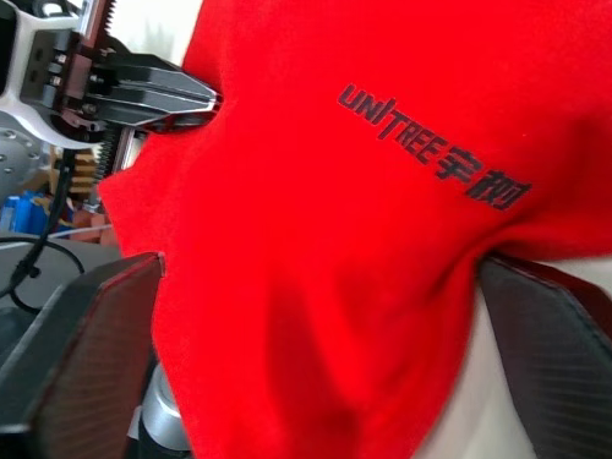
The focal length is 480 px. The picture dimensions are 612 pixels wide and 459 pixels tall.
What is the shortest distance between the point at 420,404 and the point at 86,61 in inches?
7.46

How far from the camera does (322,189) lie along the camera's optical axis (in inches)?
4.78

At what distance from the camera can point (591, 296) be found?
7.3 cm

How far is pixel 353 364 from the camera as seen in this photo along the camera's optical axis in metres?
0.110

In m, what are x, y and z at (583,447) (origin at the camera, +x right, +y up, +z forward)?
(0.039, -0.031, 0.068)

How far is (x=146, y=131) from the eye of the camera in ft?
0.740

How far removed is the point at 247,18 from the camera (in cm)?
17.1

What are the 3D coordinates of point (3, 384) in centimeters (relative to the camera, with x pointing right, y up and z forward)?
(-3.8, -2.0, 6.0)

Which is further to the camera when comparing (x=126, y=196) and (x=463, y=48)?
(x=126, y=196)

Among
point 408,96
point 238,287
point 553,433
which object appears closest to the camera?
point 553,433

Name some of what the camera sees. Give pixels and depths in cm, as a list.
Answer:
- red fabric [322,230]: 11.9 cm

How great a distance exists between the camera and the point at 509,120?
8.7cm

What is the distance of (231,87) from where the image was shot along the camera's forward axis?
17.4 centimetres

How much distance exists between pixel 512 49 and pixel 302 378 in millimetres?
86

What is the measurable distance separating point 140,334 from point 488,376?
0.222 ft

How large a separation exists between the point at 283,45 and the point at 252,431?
0.111 m

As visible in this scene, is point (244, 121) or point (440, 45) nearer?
point (440, 45)

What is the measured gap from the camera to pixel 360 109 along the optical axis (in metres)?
0.115
